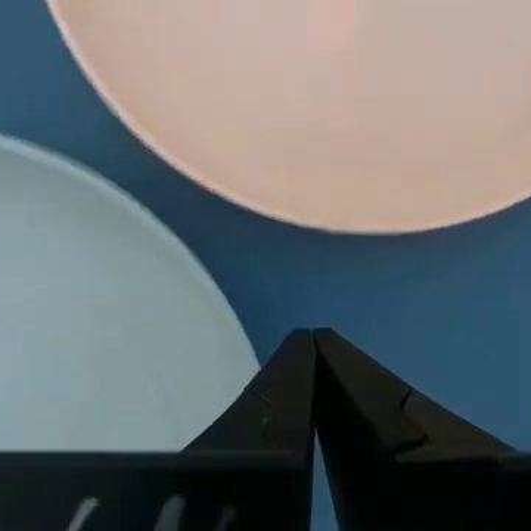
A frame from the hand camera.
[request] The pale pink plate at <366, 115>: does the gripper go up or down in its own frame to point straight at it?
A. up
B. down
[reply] A
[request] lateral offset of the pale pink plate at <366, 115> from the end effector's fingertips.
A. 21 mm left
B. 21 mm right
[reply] B
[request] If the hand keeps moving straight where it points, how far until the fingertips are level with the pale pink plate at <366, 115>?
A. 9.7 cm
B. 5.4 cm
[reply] B
